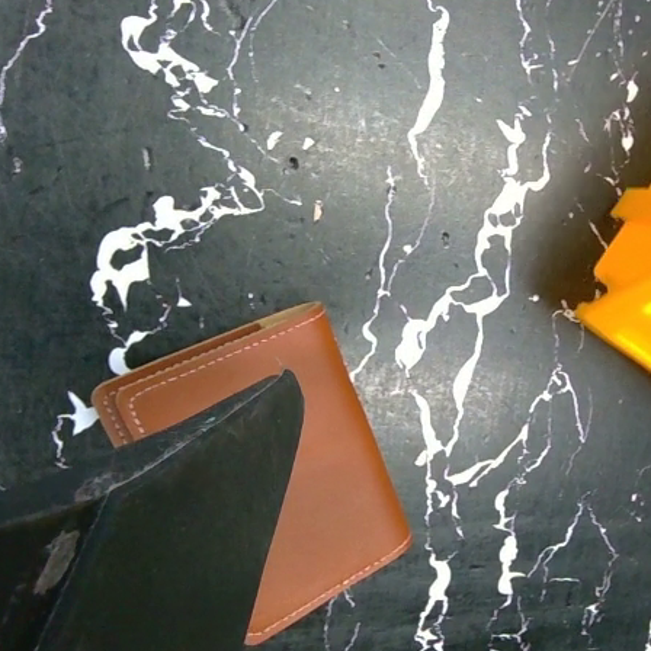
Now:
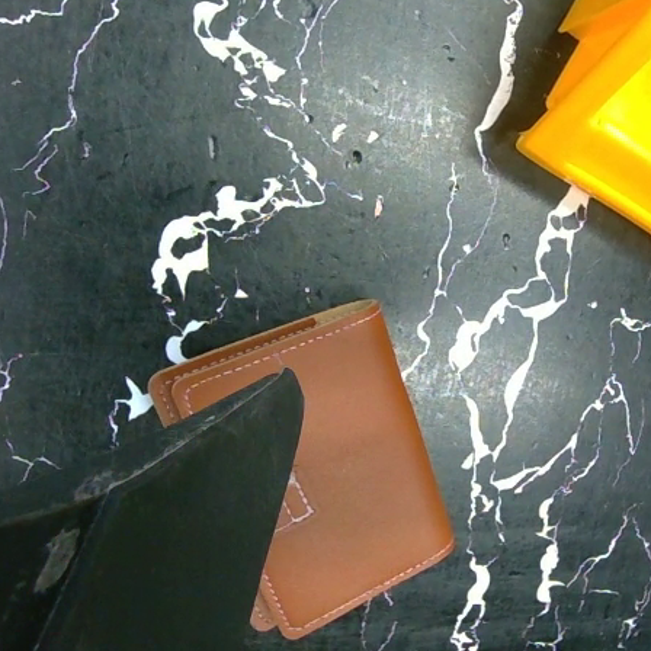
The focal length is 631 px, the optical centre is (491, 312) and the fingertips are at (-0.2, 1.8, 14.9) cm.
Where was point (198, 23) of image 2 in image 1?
[126, 38]
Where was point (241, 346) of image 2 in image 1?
[187, 354]
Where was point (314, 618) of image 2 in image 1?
[274, 622]
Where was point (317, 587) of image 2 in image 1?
[275, 590]
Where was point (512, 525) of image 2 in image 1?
[469, 519]
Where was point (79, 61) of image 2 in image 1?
[5, 77]
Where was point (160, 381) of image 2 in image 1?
[104, 393]
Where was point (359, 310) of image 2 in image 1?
[304, 312]
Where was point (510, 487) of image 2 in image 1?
[465, 481]
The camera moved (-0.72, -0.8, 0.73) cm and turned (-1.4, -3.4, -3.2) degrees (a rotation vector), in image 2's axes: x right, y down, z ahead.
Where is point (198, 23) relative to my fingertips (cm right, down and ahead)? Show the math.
Same point in image 1: (126, 38)
Lens distortion: too large to triangulate
Estimated depth ~ 19.5 cm
Right of the camera ~ -9.2 cm
Down from the camera ~ -9.1 cm
Offset = (right, down, depth) - fingertips = (-9.2, -9.1, 19.5) - (-0.2, 1.8, 14.9) = (-9.0, -10.9, 4.6) cm
Is that point where the fingertips would close? no
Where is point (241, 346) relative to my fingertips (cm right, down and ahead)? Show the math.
Same point in image 1: (187, 354)
Lens distortion: small
Without the rotation = (187, 354) rotated by (1.4, 3.4, 3.2) degrees = (231, 322)
Disparity in y = 322 - 346 = -24 px
Pixels from centre = 322 - 312 = 10 px
Depth = (focal length * move down - pixels from centre * move ahead) / disparity = (631 * (-0.8) - 10 * 0.73) / (-24) = (-504.8 - 7.3) / (-24) = -512.1 / (-24) = 21.3 cm
Right of the camera = (x - centre x) * depth / focal length = (241 - 491) * 21.3 / 631 = -8.4 cm
Down from the camera = (y - centre y) * depth / focal length = (346 - 312) * 21.3 / 631 = 1.1 cm
Offset = (right, down, depth) - fingertips = (-8.4, 1.1, 21.3) - (-0.2, 1.8, 14.9) = (-8.2, -0.7, 6.4) cm
Is that point where the fingertips would close? no
